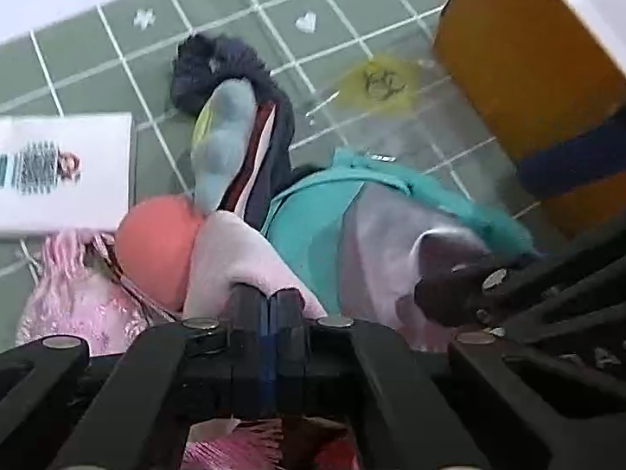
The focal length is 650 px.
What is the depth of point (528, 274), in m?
0.140
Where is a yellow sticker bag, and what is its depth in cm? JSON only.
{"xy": [380, 83], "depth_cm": 38.7}
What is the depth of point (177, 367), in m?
0.090
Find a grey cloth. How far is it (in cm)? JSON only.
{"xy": [384, 247], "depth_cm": 25.3}
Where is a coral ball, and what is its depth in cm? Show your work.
Pixel: (159, 239)
Edge pixels: (143, 293), (168, 195)
Span in pixels = sqrt((168 - 143)**2 + (293 - 195)**2) = 101 px
Actual span ~ 4.7 cm
Distance = focal length * actual span / span in pixels = 650 * 4.7 / 101 = 30.2 cm
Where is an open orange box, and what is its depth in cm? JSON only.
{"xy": [539, 74], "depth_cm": 31.7}
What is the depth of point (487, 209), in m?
0.325
